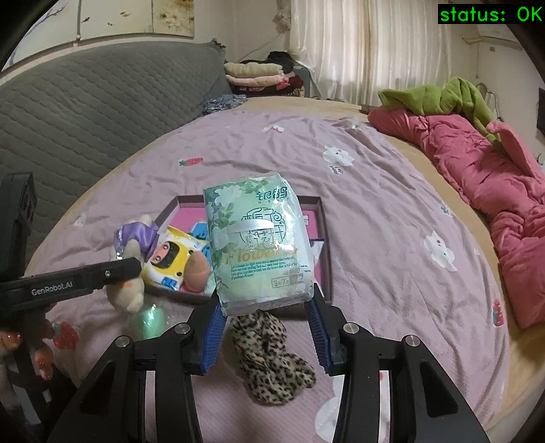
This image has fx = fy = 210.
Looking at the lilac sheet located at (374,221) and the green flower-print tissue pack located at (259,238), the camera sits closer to the green flower-print tissue pack.
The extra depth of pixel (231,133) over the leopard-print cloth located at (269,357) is 52 centimeters.
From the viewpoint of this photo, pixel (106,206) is 42 centimeters away.
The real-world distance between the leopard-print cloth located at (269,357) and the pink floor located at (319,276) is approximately 13 centimeters.
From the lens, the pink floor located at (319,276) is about 27 centimeters away.
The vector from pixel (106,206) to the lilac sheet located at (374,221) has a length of 62 centimeters.
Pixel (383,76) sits 177 centimeters from the camera.
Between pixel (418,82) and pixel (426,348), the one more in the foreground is pixel (426,348).
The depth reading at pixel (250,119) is 83 centimeters.
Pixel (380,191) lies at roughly 43 centimeters from the camera.
